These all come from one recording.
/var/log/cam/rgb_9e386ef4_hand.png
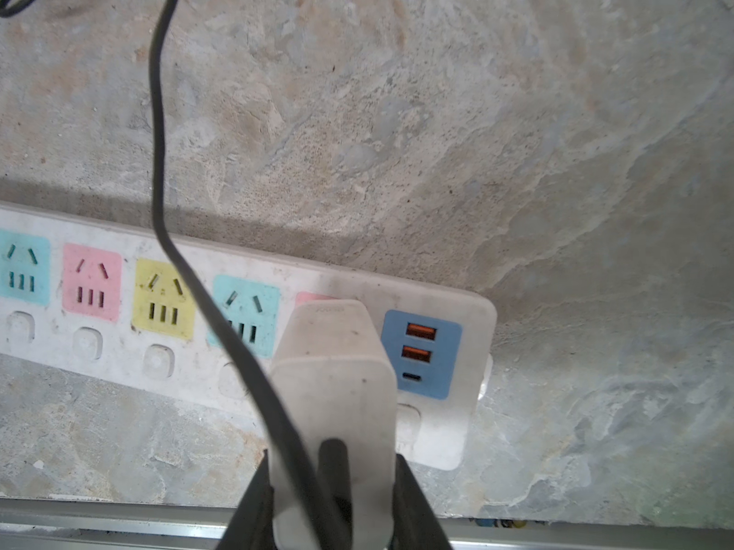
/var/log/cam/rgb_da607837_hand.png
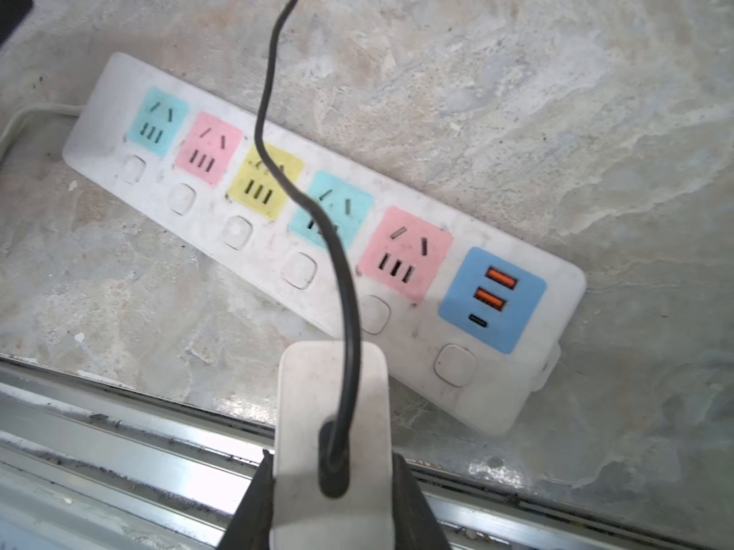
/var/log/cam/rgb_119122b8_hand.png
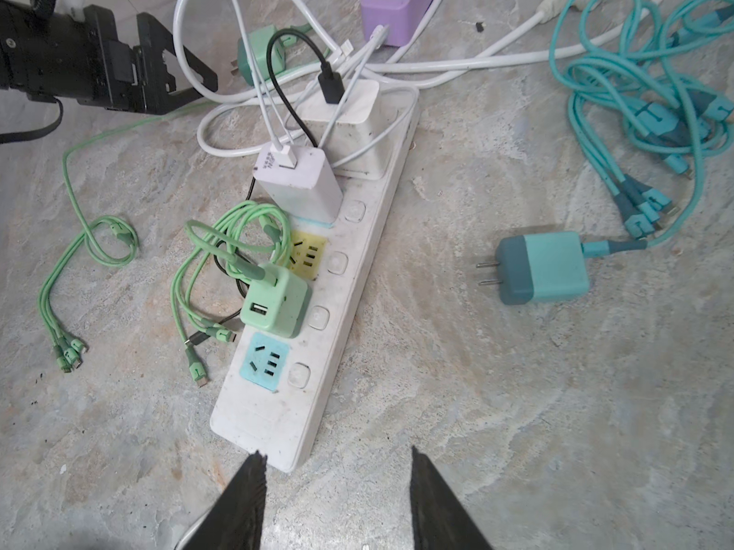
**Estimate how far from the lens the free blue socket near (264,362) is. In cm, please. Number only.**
22.7

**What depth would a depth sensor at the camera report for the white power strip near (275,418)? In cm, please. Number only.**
21.3

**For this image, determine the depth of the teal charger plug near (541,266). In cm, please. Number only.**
21.5

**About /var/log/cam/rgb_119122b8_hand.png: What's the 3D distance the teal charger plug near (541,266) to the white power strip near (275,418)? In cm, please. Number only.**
20.6

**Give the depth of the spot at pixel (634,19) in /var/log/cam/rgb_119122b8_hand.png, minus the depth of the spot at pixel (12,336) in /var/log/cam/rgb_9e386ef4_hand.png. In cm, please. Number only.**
7.8

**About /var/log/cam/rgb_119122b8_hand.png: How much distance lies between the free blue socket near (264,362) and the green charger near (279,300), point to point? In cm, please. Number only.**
6.4

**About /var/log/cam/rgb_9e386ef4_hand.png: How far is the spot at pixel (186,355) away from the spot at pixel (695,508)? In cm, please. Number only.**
27.1

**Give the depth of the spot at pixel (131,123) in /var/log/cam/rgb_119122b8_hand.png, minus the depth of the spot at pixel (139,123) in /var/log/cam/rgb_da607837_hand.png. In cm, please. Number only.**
20.4

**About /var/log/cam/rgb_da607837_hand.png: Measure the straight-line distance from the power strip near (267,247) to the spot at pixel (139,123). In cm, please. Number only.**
11.8

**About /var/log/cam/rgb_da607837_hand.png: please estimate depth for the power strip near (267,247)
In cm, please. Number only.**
15.9

